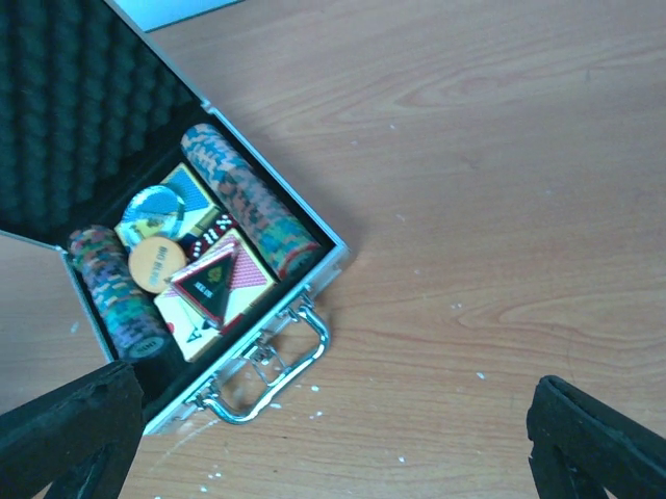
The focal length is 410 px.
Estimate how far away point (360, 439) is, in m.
0.276
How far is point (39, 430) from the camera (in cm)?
6.4
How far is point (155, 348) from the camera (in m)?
0.325
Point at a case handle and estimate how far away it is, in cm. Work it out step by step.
Pixel: (211, 402)
Endpoints: (254, 352), (286, 386)
Span in the image = sqrt((286 - 254)**2 + (386 - 352)**2) = 47 px
True span ~ 3.5 cm
Distance = focal length * true span / span in the image = 410 * 3.5 / 47 = 30.5 cm
